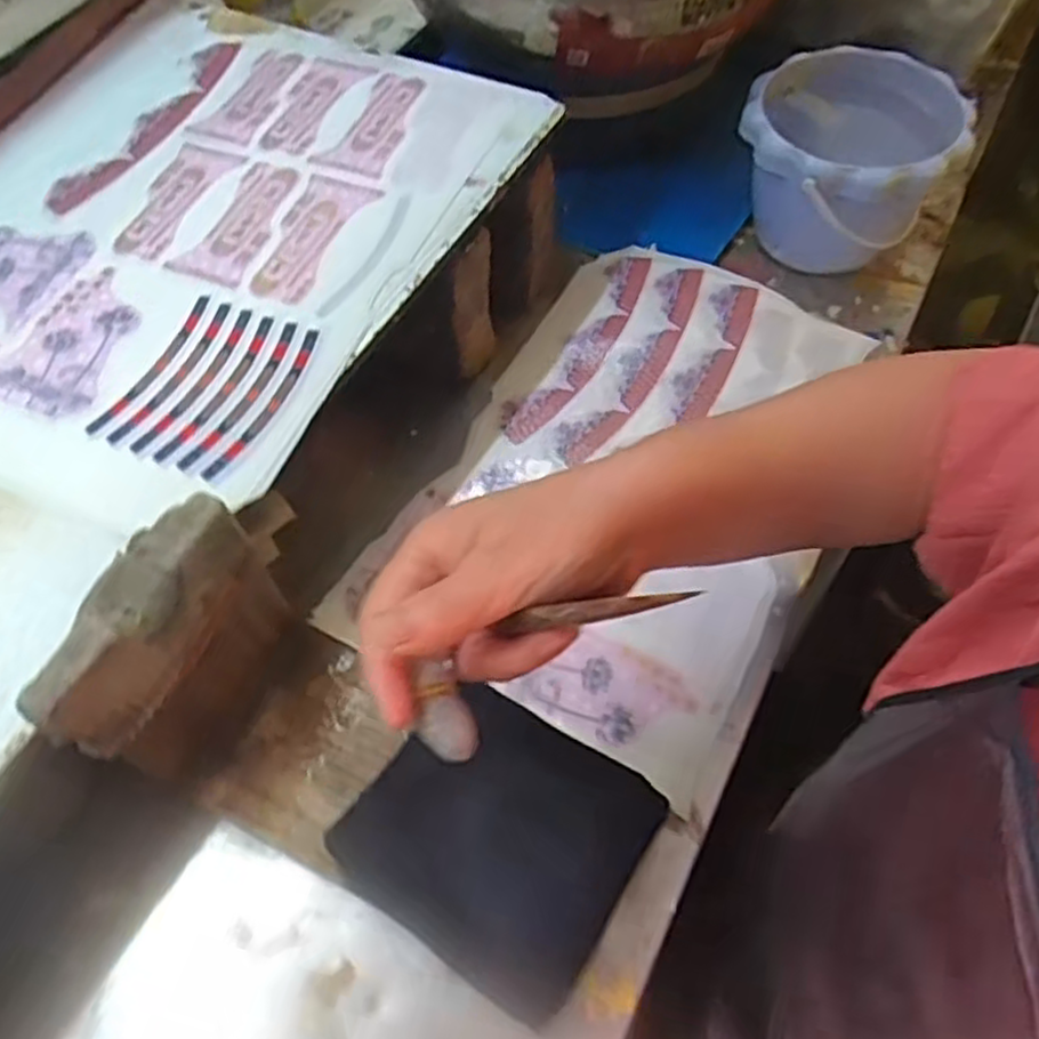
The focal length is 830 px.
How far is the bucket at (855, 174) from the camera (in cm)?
65.1
